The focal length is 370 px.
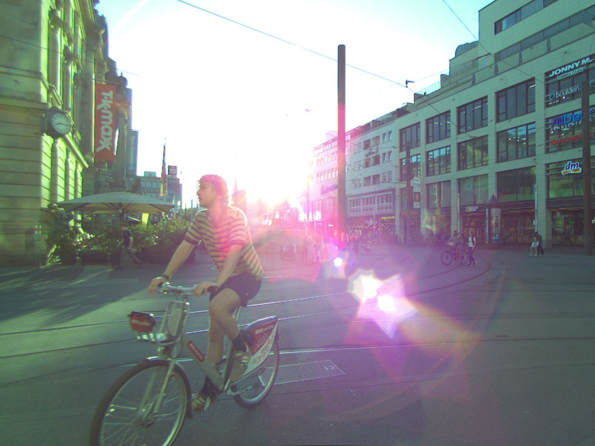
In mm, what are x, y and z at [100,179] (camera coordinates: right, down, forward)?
(-16151, -3439, 31428)

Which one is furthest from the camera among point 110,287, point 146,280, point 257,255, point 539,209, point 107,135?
point 539,209

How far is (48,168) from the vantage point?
18610mm

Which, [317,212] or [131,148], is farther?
[317,212]

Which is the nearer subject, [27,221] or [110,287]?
[110,287]

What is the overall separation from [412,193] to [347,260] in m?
35.0

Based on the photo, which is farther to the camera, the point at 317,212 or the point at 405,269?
the point at 317,212

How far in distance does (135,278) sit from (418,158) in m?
46.1

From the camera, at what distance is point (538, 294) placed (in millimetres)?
8020

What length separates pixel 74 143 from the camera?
1057 inches

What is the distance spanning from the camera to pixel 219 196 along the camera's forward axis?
2913mm

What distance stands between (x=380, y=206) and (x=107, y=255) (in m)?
48.0

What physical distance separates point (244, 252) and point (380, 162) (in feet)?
194

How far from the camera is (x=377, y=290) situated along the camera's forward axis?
9075mm

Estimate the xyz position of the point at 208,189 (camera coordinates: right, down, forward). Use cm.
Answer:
(-67, -24, 284)

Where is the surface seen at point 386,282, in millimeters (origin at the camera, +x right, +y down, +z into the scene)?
(2598, 1662, 10416)

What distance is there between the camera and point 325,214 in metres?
76.2

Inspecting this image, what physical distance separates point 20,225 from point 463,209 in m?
45.9

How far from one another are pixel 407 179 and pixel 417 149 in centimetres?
438

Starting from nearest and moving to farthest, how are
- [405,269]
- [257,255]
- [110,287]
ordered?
[257,255] < [110,287] < [405,269]

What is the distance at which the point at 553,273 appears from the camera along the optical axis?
11638 mm

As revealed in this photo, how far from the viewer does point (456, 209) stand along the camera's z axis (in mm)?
40967

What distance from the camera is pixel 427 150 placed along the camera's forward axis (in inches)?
1959
